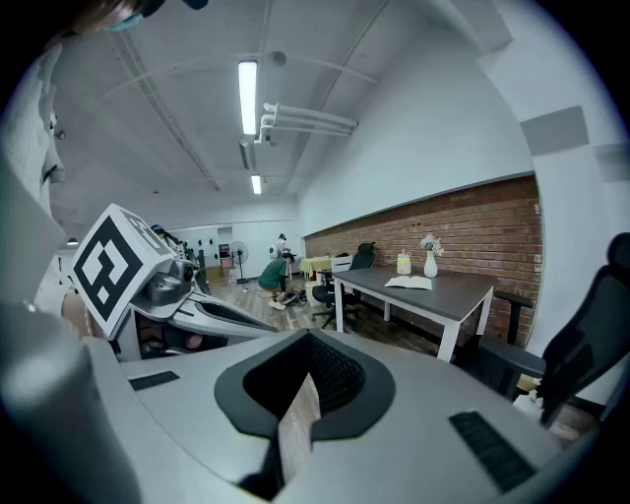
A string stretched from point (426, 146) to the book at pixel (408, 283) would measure 1.20 metres.
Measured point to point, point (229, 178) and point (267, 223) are 1.95 metres apart.
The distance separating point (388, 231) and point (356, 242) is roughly 0.73 metres.
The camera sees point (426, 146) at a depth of 0.93 metres.
